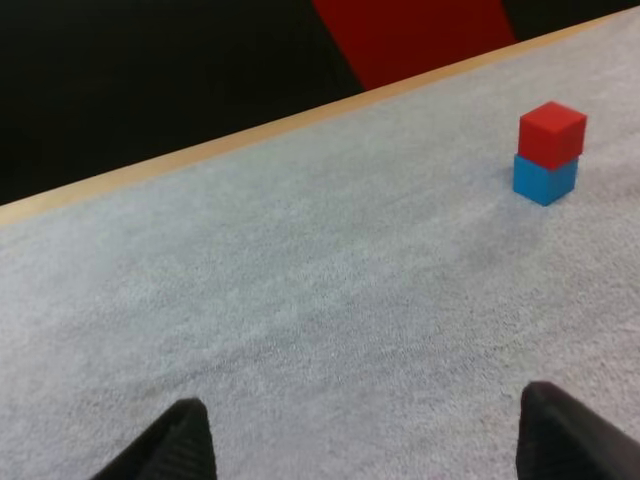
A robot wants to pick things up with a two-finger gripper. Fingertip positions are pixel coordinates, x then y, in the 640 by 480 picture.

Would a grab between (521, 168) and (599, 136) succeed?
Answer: Yes

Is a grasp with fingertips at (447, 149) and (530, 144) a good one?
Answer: No

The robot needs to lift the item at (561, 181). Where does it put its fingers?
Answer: [[511, 153], [592, 143]]

